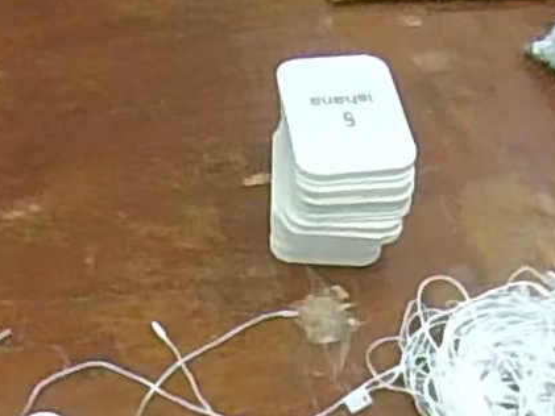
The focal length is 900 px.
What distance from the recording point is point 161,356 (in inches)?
14.45

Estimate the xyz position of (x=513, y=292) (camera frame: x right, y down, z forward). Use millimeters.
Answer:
(99, 36, 371)

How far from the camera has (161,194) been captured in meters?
0.426

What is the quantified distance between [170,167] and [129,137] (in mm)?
29

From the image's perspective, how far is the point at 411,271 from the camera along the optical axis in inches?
15.77

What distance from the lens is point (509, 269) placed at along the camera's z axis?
400mm

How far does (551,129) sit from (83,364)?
0.259m

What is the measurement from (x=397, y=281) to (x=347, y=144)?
0.226 ft

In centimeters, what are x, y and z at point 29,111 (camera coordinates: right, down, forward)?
(-12.3, -4.8, 45.9)

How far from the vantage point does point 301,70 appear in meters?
0.395

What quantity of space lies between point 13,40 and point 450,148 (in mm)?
240

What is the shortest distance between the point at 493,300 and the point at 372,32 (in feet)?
0.628

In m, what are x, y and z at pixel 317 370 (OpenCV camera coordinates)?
(0.017, 0.067, 0.367)

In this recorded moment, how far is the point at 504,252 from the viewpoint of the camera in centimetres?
40.6

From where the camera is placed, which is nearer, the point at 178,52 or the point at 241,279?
the point at 241,279

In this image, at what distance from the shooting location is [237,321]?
381mm

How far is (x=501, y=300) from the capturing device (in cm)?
36.9

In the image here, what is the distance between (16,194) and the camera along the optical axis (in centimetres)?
42.2

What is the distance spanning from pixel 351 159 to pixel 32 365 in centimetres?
15.4
